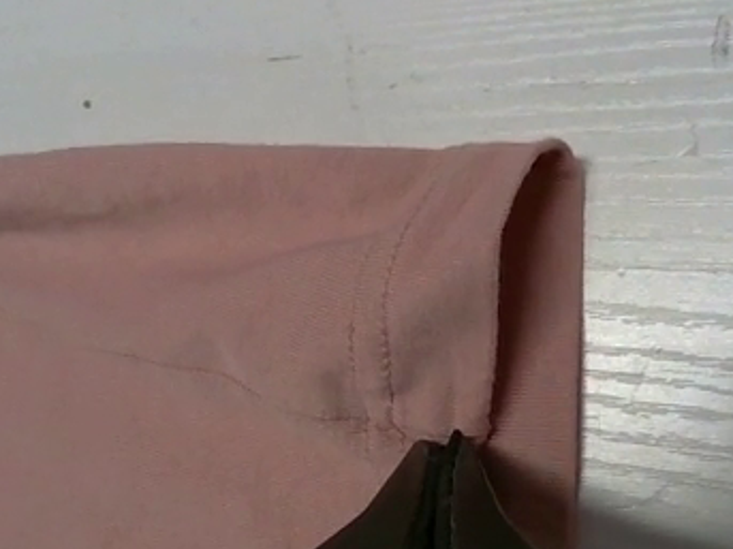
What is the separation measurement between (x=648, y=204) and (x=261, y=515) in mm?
98

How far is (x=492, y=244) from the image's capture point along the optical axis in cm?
14.5

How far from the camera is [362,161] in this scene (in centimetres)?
16.9

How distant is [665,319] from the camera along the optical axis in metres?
0.137

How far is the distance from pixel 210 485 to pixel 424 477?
2.83 inches

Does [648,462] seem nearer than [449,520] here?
No

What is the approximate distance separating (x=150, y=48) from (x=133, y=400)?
80 millimetres

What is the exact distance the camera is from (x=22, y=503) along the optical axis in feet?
0.668

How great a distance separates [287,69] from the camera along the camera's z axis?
184mm

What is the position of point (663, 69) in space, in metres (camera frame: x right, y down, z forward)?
(0.052, -0.036, 0.145)

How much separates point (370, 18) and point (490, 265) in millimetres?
62

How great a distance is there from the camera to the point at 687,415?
0.434ft

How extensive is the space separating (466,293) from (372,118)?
4.5 centimetres

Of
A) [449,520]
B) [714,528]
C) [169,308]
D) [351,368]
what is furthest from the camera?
[169,308]

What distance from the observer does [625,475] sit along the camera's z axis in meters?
0.135

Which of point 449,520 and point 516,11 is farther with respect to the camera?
point 516,11

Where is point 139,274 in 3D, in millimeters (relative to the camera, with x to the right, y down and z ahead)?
(-49, 1, 192)

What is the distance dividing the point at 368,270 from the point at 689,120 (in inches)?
2.47

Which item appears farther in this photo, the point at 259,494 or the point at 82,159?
the point at 82,159

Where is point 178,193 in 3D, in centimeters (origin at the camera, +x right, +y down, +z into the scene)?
(-3.9, -1.7, 18.7)

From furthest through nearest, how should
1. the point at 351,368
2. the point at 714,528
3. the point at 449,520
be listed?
the point at 351,368, the point at 714,528, the point at 449,520

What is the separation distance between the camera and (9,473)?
207 mm

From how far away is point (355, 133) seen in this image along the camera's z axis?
0.567 feet
